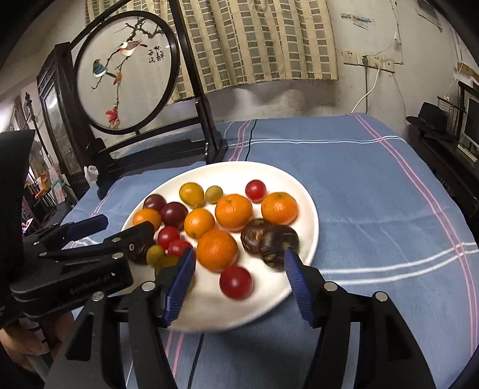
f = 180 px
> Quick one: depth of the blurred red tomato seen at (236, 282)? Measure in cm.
That's 14.7 cm.
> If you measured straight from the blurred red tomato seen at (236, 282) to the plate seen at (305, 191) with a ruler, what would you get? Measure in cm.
Roughly 13.4 cm in a straight line.
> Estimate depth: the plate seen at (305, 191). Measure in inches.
It's 8.4 in away.
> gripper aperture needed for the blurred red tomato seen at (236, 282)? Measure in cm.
Just about 3.0 cm.
